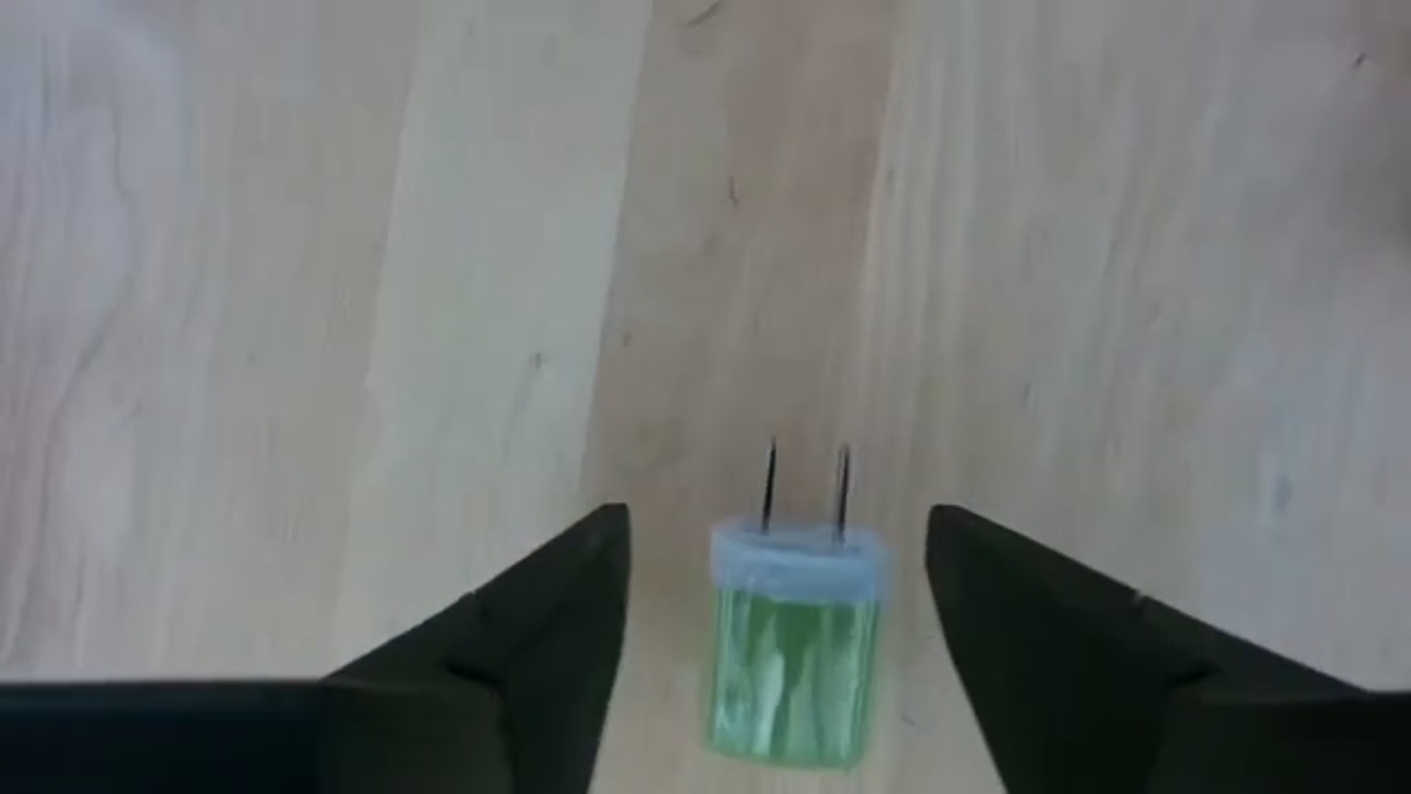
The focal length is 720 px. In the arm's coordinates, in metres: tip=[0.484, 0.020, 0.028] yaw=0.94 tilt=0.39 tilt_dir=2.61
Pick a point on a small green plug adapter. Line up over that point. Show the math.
Small green plug adapter: at (794, 647)
Where the gripper would land: (771, 512)
Error right in the picture ≈ 0.003 m
Error up in the picture ≈ -0.019 m
Picture right, in the arm's axes = (cos(yaw), sin(yaw)) = (cos(0.94), sin(0.94)) = (0.590, 0.808)
Picture up, in the arm's axes = (-sin(yaw), cos(yaw)) = (-0.808, 0.590)
Move = error right × picture right + error up × picture up = 0.003 × (0.590, 0.808) + (-0.019) × (-0.808, 0.590) = (0.017, -0.009) m
Target = tip + move = (0.484, 0.020) + (0.017, -0.009) = (0.501, 0.011) m
Distance to move = √(0.017² + (-0.009)²) = 0.019 m
Lined up before moving (within 0.02 m)? 0.019 < 0.02, so yes
